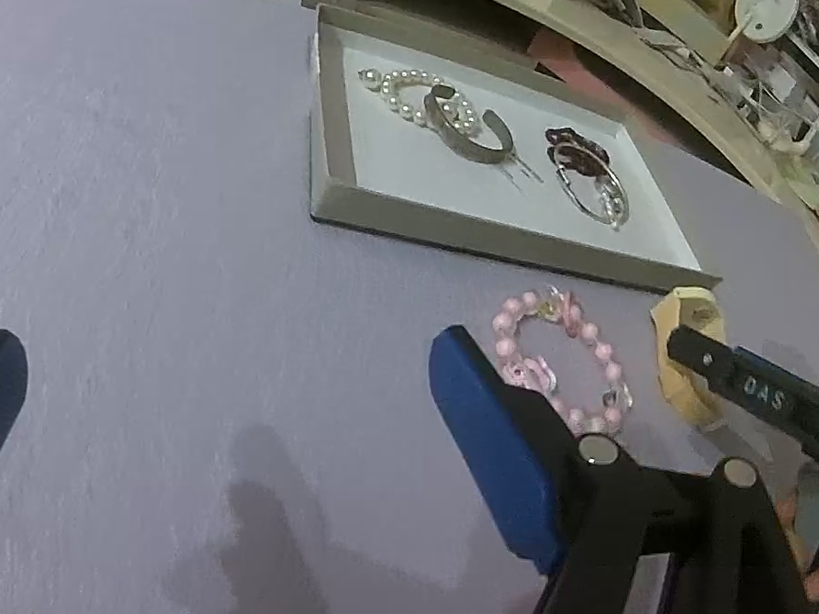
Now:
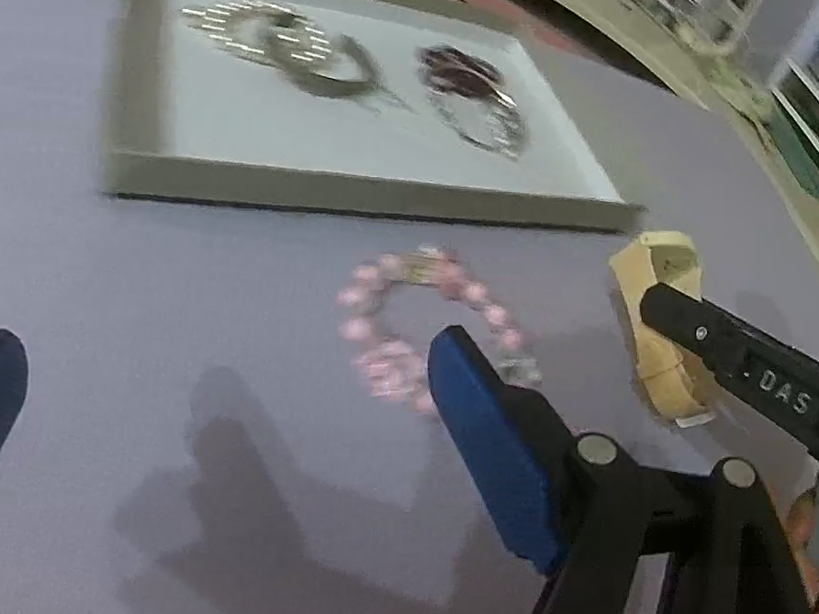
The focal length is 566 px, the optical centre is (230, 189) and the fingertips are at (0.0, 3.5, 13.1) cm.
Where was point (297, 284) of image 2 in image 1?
[461, 308]
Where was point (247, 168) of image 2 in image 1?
[429, 209]
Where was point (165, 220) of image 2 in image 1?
[360, 248]
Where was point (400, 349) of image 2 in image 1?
[532, 365]
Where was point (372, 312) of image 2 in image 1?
[515, 336]
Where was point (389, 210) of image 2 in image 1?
[528, 259]
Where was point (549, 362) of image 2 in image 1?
[638, 393]
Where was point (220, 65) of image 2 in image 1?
[389, 123]
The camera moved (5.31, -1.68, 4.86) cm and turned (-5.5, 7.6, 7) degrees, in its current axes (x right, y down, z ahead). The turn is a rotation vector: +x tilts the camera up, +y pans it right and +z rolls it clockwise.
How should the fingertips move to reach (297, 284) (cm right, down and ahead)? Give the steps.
Match in image 1: (461, 308)
Lens distortion: too large to triangulate
Depth by eye ≈ 21.6 cm
Right of the camera = (x - centre x) · depth / focal length = (297 - 230) · 21.6 / 566 = 2.6 cm
Down from the camera = (y - centre y) · depth / focal length = (284 - 189) · 21.6 / 566 = 3.6 cm
From the fingertips = (right, down, depth) - fingertips = (2.6, 3.6, 21.6) - (0.0, 3.5, 13.1) = (2.6, 0.1, 8.5) cm
Between the fingers? no
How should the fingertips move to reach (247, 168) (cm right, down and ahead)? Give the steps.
Match in image 1: (429, 209)
Lens distortion: too large to triangulate
Depth by eye ≈ 21.8 cm
Right of the camera = (x - centre x) · depth / focal length = (247 - 230) · 21.8 / 566 = 0.7 cm
Down from the camera = (y - centre y) · depth / focal length = (168 - 189) · 21.8 / 566 = -0.8 cm
From the fingertips = (right, down, depth) - fingertips = (0.7, -0.8, 21.8) - (0.0, 3.5, 13.1) = (0.7, -4.3, 8.7) cm
Between the fingers? no
